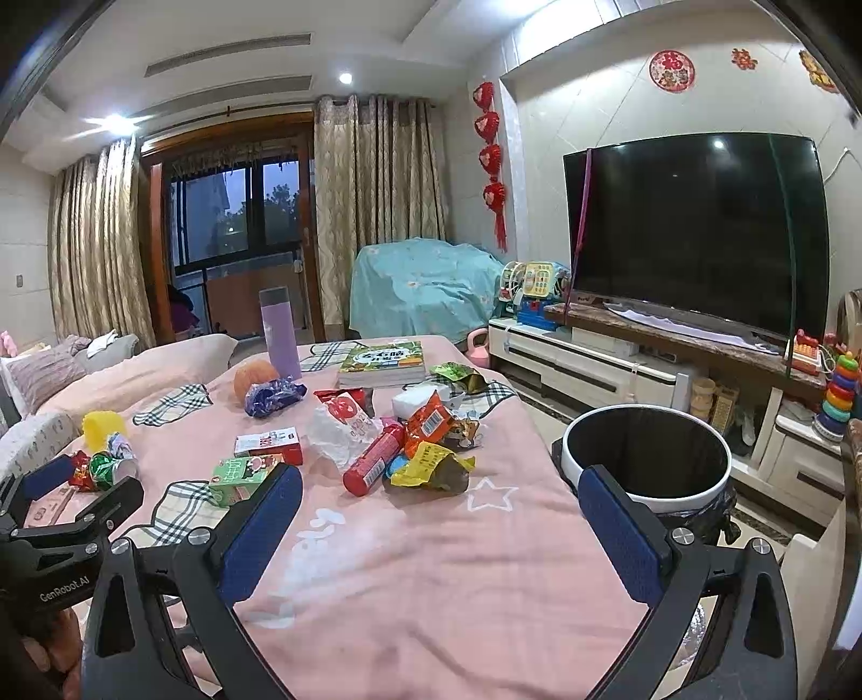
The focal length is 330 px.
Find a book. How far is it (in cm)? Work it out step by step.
Position in the image: (396, 363)
Opposite edges: (339, 370), (424, 360)
Apparent span = √((424 − 339)² + (370 − 360)²) = 86 px
True span ≈ 15.7 cm
Depth = focal length × true span ÷ apparent span = 330 × 15.7 ÷ 86 = 60.2 cm
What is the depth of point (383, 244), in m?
2.398
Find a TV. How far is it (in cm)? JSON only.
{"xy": [687, 217], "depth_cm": 86.1}
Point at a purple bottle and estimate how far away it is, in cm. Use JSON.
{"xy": [276, 314], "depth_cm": 59.1}
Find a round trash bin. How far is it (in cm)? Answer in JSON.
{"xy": [668, 460], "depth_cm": 35.0}
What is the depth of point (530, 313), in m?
1.677
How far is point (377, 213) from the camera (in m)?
2.406
